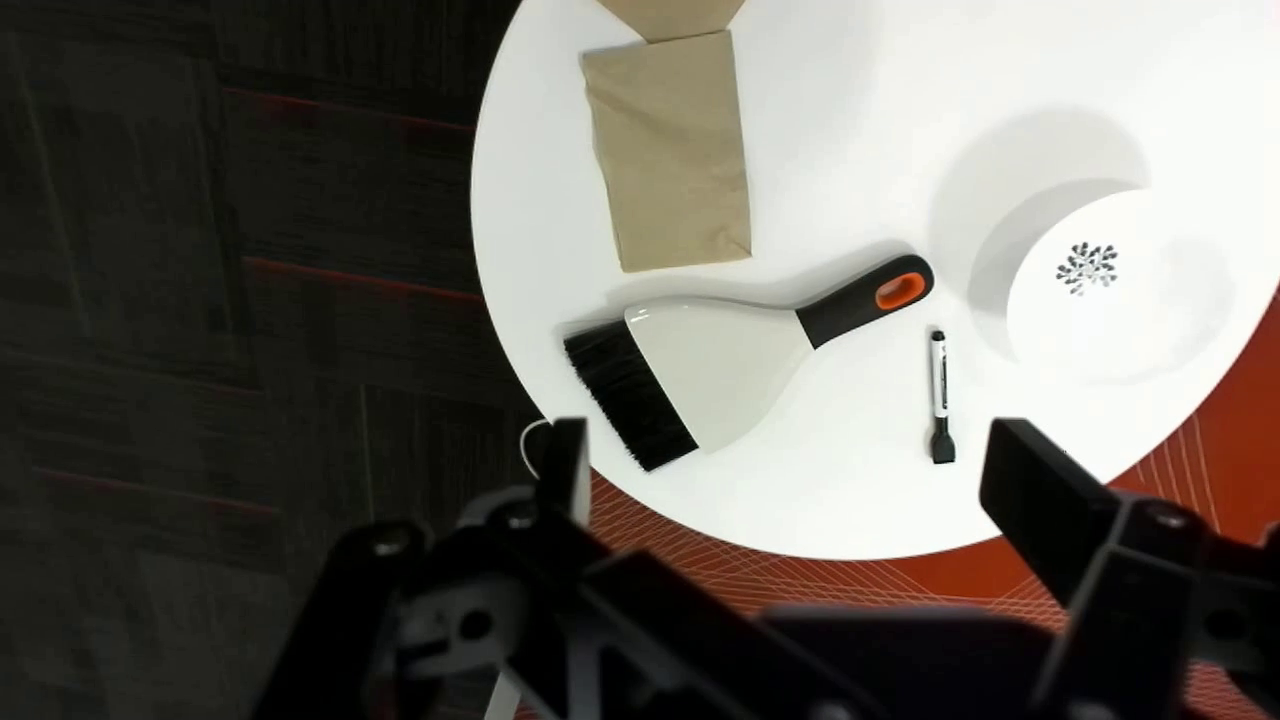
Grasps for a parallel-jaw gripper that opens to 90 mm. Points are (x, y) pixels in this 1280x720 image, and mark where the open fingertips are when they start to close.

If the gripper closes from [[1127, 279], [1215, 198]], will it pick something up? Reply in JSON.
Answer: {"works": true}

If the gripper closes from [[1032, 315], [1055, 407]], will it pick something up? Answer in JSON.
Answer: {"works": false, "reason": "off_balance"}

